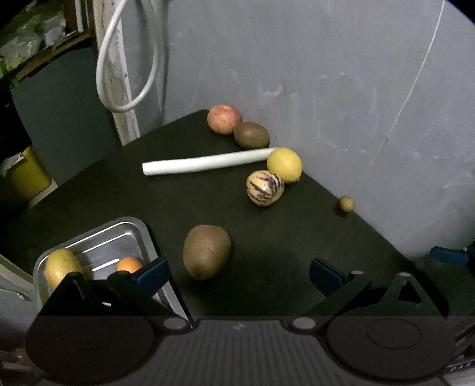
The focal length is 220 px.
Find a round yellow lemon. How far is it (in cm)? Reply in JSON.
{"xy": [284, 165], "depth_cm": 32.5}
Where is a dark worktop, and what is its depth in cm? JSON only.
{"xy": [267, 237], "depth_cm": 30.0}
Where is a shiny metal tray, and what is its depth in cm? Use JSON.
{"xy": [139, 230], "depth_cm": 26.6}
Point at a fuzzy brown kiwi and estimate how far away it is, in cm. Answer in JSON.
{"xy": [206, 251], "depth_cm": 23.5}
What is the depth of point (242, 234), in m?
0.299
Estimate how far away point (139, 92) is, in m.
0.549
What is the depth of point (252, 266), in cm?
27.4
